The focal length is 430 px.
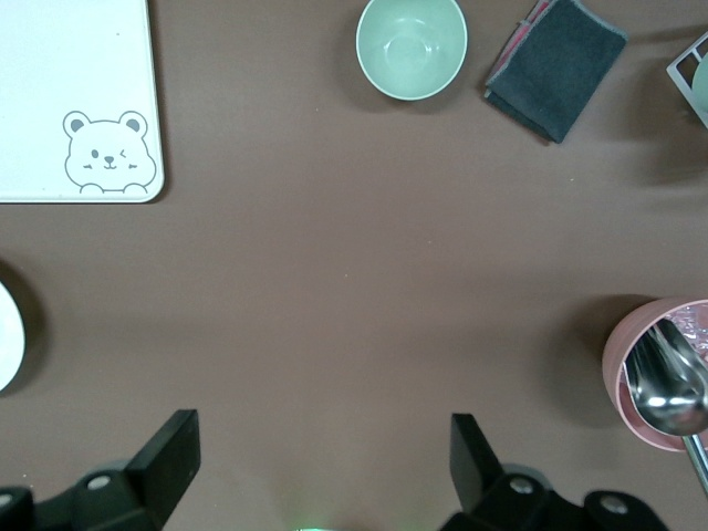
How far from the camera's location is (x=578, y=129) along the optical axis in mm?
528

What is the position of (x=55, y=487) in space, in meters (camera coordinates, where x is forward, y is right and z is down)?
(0.640, -0.454, 0.332)

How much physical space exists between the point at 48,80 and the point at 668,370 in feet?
2.77

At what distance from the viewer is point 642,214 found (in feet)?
1.80

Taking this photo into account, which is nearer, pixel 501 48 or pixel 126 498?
pixel 126 498

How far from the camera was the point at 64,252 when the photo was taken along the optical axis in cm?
56.4

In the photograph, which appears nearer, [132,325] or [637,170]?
[637,170]

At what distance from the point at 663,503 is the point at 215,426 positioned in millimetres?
679

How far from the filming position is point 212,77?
517 millimetres

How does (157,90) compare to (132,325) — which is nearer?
(157,90)

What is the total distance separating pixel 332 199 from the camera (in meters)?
0.55

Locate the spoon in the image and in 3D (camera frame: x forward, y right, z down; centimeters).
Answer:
[669,388], at (52.8, 39.0, 15.2)

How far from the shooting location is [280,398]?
1.992ft

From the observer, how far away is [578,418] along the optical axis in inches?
24.07

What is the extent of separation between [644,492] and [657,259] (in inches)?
14.11

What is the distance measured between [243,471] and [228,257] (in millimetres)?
325

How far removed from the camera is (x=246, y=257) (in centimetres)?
56.4

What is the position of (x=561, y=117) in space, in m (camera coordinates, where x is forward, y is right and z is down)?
(0.510, 0.245, -0.179)
